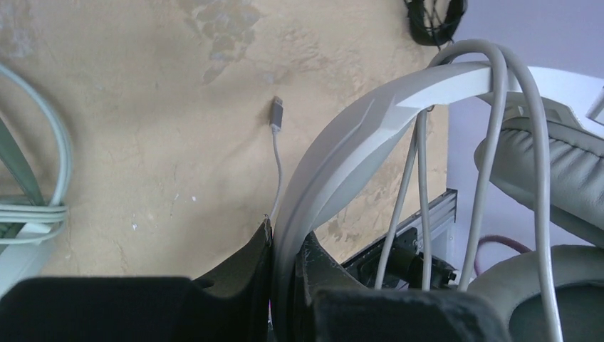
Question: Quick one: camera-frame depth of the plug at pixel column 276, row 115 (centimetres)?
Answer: Somewhere near 42.5 centimetres.

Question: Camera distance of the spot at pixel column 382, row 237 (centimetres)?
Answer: Maybe 67.4 centimetres.

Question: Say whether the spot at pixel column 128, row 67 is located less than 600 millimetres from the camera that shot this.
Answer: Yes.

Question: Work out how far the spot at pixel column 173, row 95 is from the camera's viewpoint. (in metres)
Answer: It's 0.339 metres away.

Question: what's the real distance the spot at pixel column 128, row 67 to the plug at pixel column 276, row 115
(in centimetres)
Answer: My estimate is 18.4 centimetres.

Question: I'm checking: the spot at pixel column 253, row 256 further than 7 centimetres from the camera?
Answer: Yes.

